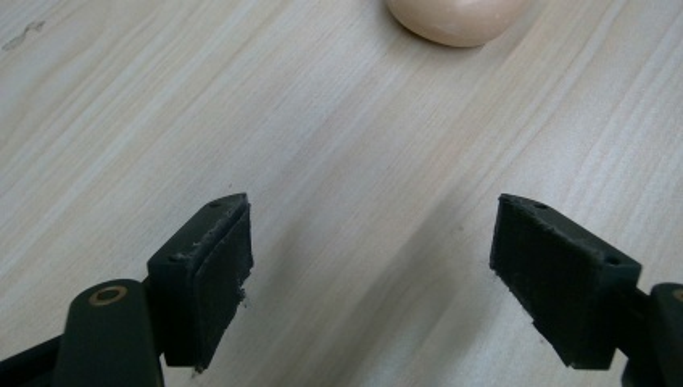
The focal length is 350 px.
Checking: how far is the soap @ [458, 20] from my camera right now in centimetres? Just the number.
12.1
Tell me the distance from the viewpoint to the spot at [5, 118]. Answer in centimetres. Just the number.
13.6
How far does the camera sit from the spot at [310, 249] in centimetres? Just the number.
12.5
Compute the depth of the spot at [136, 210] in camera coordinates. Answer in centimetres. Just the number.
12.8
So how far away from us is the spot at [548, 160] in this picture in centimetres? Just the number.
13.0
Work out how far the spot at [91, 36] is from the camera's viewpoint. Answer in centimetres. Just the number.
14.3
